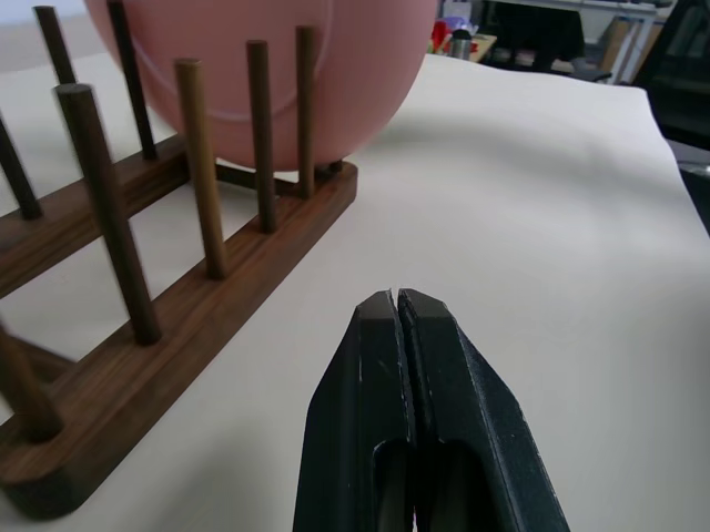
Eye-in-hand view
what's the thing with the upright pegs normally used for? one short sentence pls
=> It's normally used to hold dishes such as plates upright while they dry or are stored.
Report the depth value at the rack seen at (x=190, y=300).
=> 0.166 meters
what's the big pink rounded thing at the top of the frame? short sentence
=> It looks like a pink plate or shallow dish standing on its edge.
For the log: distance between the rack seen at (x=190, y=300) and pixel (x=352, y=185)?
=> 0.130 meters
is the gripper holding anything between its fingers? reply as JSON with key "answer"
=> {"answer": "no"}
